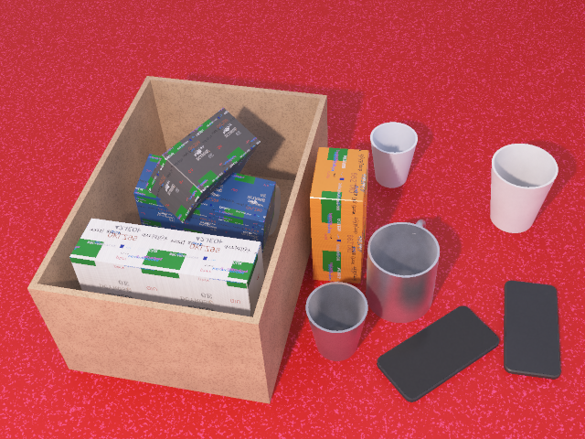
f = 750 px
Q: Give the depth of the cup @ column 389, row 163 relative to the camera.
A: 1092 millimetres
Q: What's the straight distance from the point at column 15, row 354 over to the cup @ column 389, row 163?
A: 570 millimetres
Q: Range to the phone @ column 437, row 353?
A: 934 millimetres
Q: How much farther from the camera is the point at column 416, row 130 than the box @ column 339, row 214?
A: 301 millimetres
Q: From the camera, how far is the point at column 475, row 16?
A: 1435 millimetres
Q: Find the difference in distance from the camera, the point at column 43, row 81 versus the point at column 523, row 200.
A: 351 millimetres
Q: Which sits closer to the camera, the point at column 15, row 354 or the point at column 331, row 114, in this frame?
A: the point at column 15, row 354
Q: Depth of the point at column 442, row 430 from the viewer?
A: 874 millimetres
